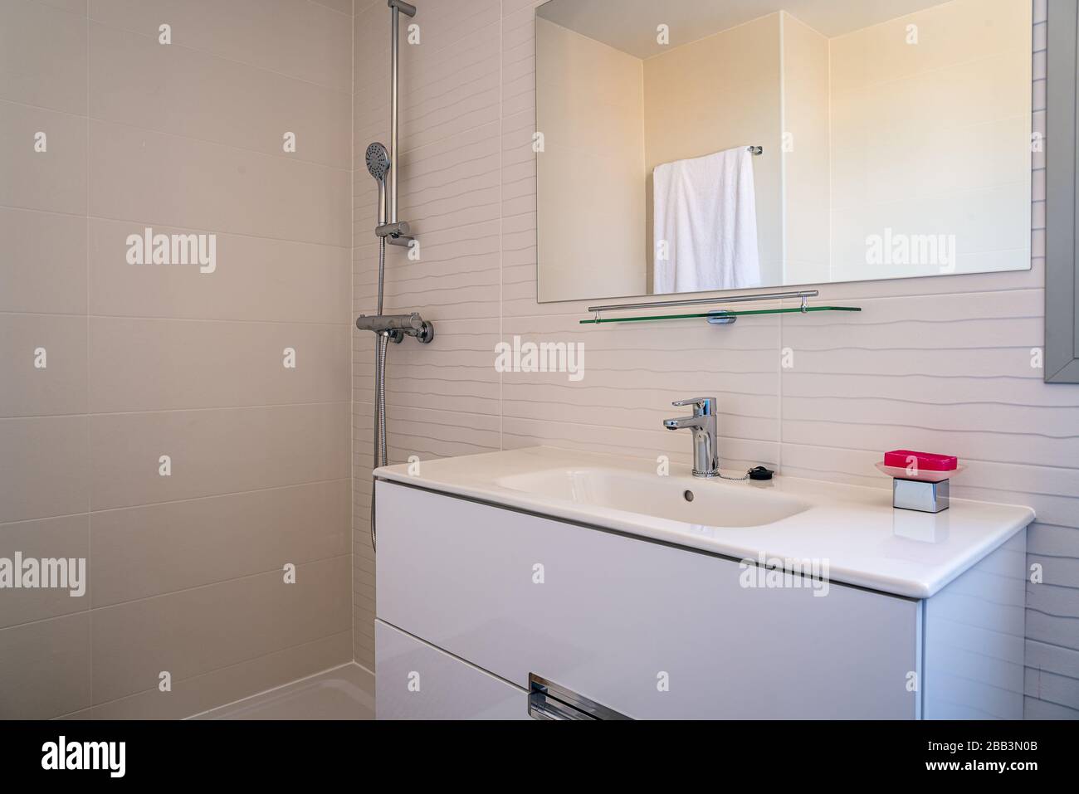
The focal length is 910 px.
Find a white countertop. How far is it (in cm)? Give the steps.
Position in the image: (806, 533)
Opposite edges: (380, 468), (1022, 528)
Size in the image = sqrt((1022 - 380)**2 + (528 - 468)**2) = 645 px
Physical size ~ 92.1 cm
Depth = focal length * physical size / size in the image = 910 * 92.1 / 645 = 129.9 cm
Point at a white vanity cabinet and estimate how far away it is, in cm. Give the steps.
Position in the image: (667, 627)
Opposite edges: (381, 600), (1017, 660)
Size in the image = sqrt((1017 - 381)**2 + (660 - 600)**2) = 639 px
Physical size ~ 93.9 cm
Depth = focal length * physical size / size in the image = 910 * 93.9 / 639 = 133.7 cm
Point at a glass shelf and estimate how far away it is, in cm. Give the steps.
Position in the image: (720, 315)
Opposite edges: (579, 322), (860, 309)
Size in the image = sqrt((860 - 579)**2 + (322 - 309)**2) = 281 px
Physical size ~ 52.4 cm
Depth = focal length * physical size / size in the image = 910 * 52.4 / 281 = 169.7 cm
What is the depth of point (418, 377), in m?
2.484
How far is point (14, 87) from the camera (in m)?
2.078
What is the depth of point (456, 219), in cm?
233.7
